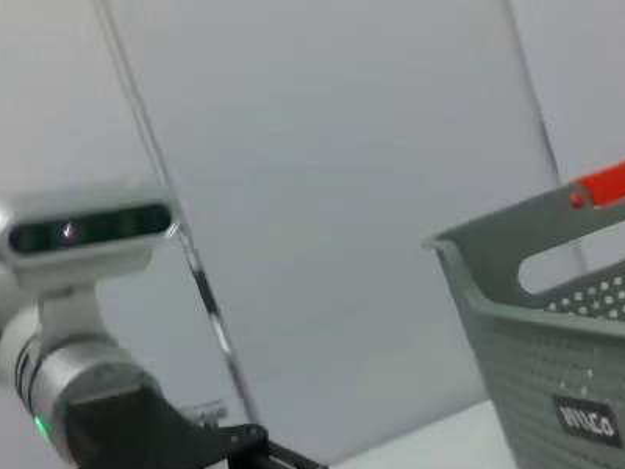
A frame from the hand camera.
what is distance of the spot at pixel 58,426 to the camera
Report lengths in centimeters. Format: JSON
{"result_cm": 50.4}
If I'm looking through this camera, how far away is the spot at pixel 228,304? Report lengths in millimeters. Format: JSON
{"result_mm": 890}
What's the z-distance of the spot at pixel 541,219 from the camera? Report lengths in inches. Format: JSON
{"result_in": 25.9}
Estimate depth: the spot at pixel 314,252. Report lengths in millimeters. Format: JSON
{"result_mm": 908}
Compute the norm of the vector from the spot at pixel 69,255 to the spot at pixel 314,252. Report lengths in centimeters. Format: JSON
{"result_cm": 41.6}
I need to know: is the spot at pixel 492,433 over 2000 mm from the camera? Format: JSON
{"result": false}
